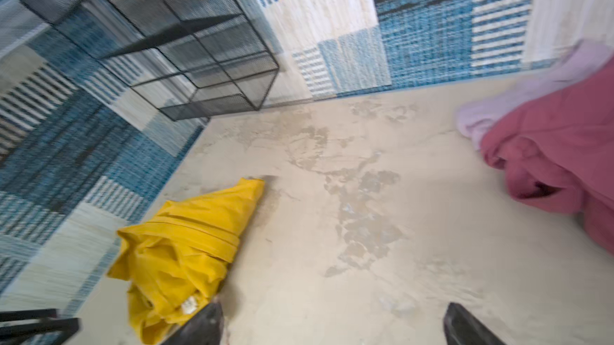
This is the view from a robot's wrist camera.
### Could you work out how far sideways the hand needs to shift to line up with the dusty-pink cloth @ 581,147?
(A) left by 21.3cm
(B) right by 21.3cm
(B) right by 21.3cm

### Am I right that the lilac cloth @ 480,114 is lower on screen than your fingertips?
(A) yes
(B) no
(B) no

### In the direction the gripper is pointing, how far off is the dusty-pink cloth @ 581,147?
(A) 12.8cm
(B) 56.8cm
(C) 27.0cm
(A) 12.8cm

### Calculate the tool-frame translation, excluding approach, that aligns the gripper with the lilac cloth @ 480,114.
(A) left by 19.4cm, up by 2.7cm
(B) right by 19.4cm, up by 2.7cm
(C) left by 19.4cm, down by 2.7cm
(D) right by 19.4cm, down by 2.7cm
(B) right by 19.4cm, up by 2.7cm

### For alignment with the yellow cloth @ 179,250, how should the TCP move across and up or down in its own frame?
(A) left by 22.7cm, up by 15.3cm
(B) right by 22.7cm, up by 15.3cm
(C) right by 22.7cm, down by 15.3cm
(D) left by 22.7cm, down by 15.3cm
(D) left by 22.7cm, down by 15.3cm

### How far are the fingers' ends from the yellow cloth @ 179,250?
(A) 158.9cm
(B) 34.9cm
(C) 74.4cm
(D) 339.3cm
(B) 34.9cm

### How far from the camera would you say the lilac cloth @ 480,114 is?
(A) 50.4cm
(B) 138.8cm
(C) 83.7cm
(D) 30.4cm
(D) 30.4cm

